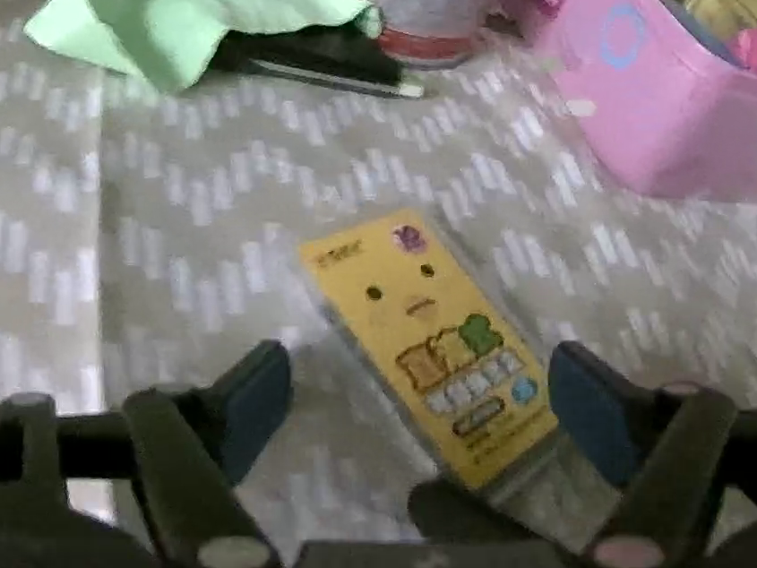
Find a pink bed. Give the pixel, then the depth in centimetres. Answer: I'd need a view that shows the pink bed, and this one doesn't.
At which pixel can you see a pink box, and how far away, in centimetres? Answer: x=726, y=138, 25.7 centimetres
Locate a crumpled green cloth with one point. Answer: x=164, y=4
